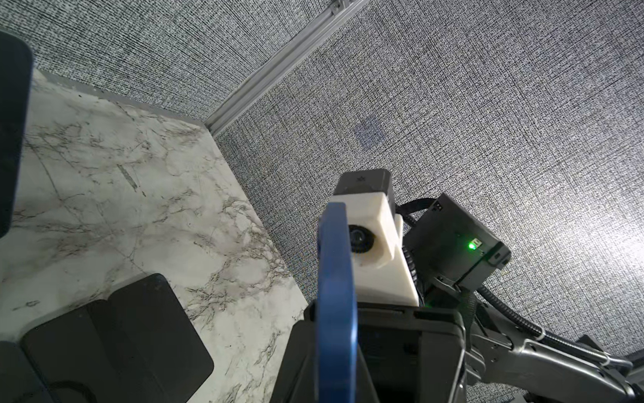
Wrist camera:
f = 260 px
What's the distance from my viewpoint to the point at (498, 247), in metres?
0.190
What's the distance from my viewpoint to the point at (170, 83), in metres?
0.566
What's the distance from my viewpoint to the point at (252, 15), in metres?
0.547
